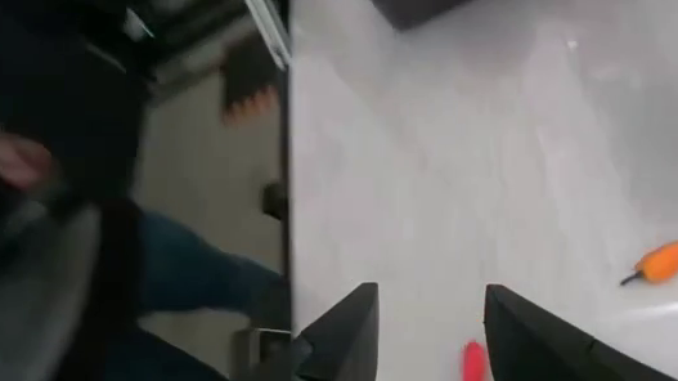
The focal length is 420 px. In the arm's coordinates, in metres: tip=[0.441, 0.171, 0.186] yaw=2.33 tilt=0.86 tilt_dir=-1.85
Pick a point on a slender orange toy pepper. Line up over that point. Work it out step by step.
Slender orange toy pepper: pixel (669, 258)
Going straight down, the gripper lands at: (563, 344)
Error right in the image ≈ 0.063 m
Error up in the image ≈ 0.045 m
Image right, in the arm's axes = (cos(yaw), sin(yaw)) = (cos(2.33), sin(2.33)) = (-0.688, 0.725)
Image up, in the arm's axes = (-sin(yaw), cos(yaw)) = (-0.725, -0.688)
Move = error right * image right + error up * image up = 0.063 * (-0.688, 0.725) + 0.045 * (-0.725, -0.688) = (-0.076, 0.015) m
New position = tip + move = (0.441, 0.171) + (-0.076, 0.015) = (0.365, 0.186) m
Length of the move = sqrt((-0.076)^2 + 0.015^2) = 0.077 m
Lined up to begin with (within 0.02 m)? 0.077 >= 0.02, so no
